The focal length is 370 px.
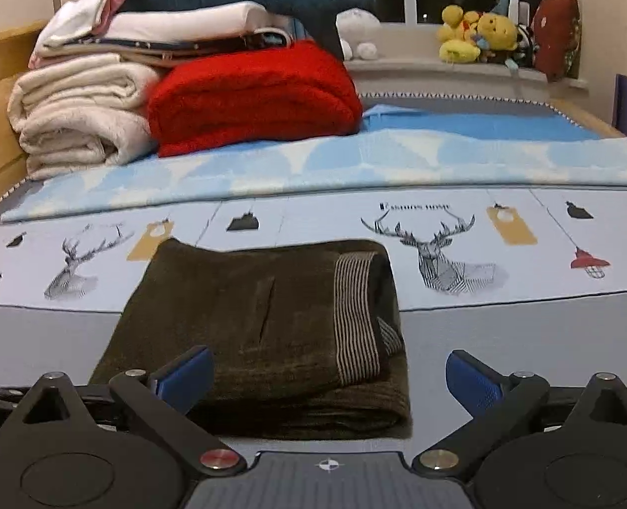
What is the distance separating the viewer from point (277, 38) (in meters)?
0.93

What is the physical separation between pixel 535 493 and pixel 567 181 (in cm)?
84.9

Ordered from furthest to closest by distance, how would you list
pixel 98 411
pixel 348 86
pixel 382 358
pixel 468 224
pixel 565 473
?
pixel 348 86 > pixel 468 224 > pixel 382 358 > pixel 98 411 > pixel 565 473

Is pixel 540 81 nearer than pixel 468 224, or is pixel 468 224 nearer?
pixel 468 224

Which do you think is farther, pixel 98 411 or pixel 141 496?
pixel 98 411

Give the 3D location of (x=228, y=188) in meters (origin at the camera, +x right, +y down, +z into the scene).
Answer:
(-0.180, -0.140, 0.766)

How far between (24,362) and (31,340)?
46 mm

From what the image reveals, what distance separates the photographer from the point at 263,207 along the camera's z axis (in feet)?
2.29

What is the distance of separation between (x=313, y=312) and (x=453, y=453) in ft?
0.99

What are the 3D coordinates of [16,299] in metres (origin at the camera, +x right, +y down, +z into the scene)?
(-0.553, 0.078, 0.526)

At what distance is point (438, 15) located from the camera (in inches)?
72.11

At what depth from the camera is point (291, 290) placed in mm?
392

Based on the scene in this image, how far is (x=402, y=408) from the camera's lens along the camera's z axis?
0.29 m

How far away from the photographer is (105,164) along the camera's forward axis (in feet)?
3.21

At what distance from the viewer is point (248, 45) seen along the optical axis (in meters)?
0.92

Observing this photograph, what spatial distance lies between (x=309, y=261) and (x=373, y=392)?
0.17 m

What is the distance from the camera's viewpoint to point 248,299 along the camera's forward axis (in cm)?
39.7

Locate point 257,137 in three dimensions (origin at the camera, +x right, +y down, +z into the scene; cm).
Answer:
(-15.3, -31.7, 97.2)

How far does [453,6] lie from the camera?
1.27 metres

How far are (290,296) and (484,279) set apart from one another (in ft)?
0.88

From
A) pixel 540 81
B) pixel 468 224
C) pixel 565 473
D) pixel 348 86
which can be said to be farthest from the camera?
pixel 540 81

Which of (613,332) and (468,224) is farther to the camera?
(468,224)

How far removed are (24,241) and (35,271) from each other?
0.20m
